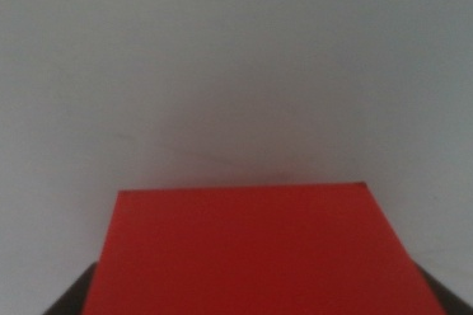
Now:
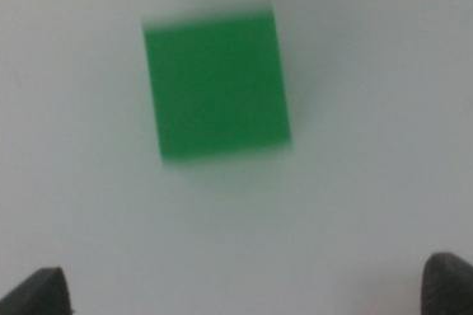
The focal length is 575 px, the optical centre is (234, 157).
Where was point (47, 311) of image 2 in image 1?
on the gripper
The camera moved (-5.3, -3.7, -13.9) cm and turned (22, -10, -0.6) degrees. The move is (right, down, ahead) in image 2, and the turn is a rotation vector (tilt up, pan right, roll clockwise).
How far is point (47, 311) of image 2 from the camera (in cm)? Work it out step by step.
In image 1: it moves with the camera, so can't triangulate
Estimated depth: about 10.4 cm
